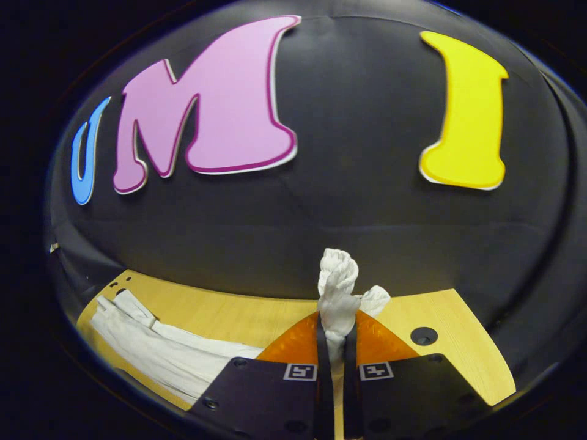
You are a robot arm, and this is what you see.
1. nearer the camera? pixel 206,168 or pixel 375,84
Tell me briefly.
I'd say pixel 375,84.
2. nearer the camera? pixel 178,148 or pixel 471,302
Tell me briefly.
I'd say pixel 178,148.
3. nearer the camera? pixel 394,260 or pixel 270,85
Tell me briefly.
I'd say pixel 270,85.
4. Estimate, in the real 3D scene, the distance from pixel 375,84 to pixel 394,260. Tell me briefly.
Straight line: 32.9 centimetres.
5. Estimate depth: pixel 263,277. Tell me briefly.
I'd say 38.8 centimetres.
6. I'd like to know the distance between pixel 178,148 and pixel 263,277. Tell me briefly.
Looks like 31.6 centimetres.
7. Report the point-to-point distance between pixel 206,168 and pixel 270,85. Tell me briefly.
approx 15.8 centimetres
